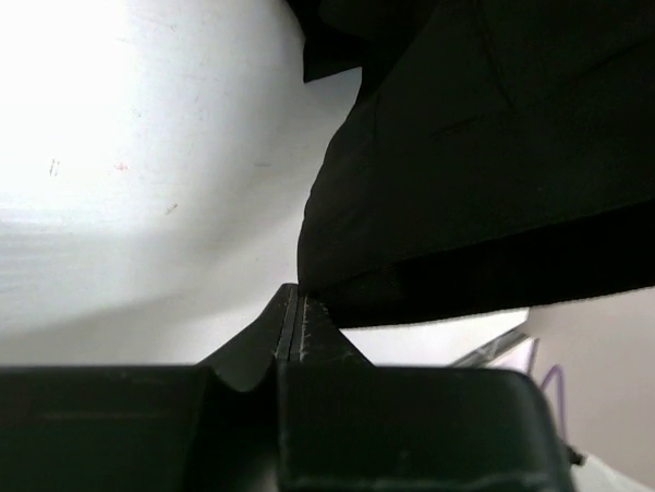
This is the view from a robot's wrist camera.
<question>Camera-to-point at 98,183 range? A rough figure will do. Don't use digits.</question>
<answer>Seventeen centimetres.</answer>
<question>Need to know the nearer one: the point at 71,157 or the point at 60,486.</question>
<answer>The point at 60,486.</answer>
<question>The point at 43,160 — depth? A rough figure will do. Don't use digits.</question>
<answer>Sixteen centimetres.</answer>
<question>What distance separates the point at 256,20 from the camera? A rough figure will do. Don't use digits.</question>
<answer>Twenty-one centimetres.</answer>
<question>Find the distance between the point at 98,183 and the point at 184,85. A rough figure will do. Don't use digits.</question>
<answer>Six centimetres.</answer>
